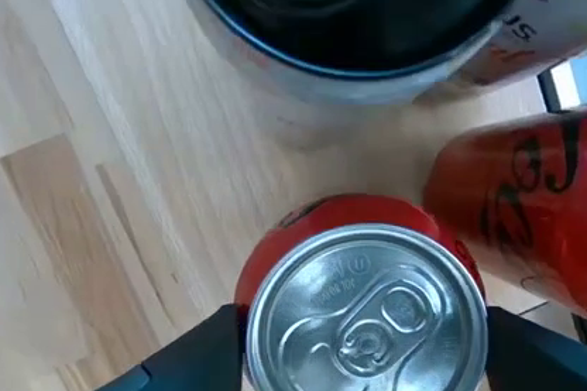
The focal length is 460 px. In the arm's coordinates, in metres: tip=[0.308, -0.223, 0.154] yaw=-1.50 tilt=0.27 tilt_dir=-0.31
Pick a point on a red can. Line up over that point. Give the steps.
Red can: pixel (363, 338)
Spot straight below the gripper: (374, 325)
Gap right in the image: about -0.004 m
Gap up in the image: about 0.000 m
Image right, in the arm's axes = (cos(yaw), sin(yaw)) = (cos(-1.50), sin(-1.50)) = (0.071, -0.997)
Image up, in the arm's axes = (-sin(yaw), cos(yaw)) = (0.997, 0.071)
Move = gap right * image right + gap up * image up = -0.004 * (0.071, -0.997) + 0.000 * (0.997, 0.071) = (0.000, 0.004) m
Goal = tip + move = (0.308, -0.223) + (0.000, 0.004) = (0.308, -0.219) m
Length of the move = sqrt(0.000^2 + 0.004^2) = 0.004 m
Lined up before the move (within 0.02 m)? 0.004 < 0.02, so yes
